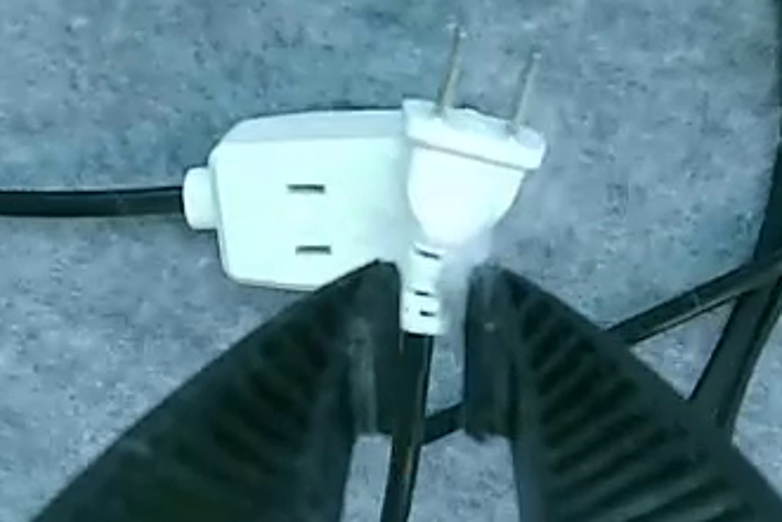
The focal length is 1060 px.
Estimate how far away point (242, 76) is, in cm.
20.4
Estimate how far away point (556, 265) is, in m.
0.213
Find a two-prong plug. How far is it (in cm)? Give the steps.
Pixel: (473, 159)
Edges: (407, 181), (520, 181)
Size in pixels = 520 - 407 = 113 px
Actual size ≈ 1.8 cm
Distance from the camera = focal length · actual size / size in pixels = 1060 · 1.8 / 113 = 16.9 cm
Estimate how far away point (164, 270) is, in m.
0.219
